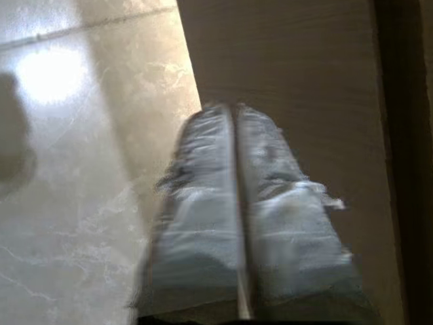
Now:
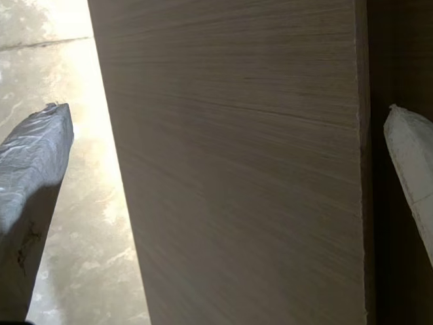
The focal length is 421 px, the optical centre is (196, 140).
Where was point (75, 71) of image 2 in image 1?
[149, 39]
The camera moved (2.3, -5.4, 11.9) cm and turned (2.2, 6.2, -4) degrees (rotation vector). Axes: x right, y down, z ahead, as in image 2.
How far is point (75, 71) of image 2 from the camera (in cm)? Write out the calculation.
Match in image 1: (149, 39)
Lens distortion: small
With the camera's turn undone = (149, 39) rotated by (-2.2, -6.2, 4) degrees = (110, 50)
Shift in x = 110 - 75 = 35 px
Pixels from centre = 110 - 196 = -86 px
Depth = (focal length * move right - pixels from centre * move ahead) / shift = (421 * 2.3 - (-86) * 11.9) / 35 = (968.3 - (-1023.4)) / 35 = 1991.7 / 35 = 56.9 cm
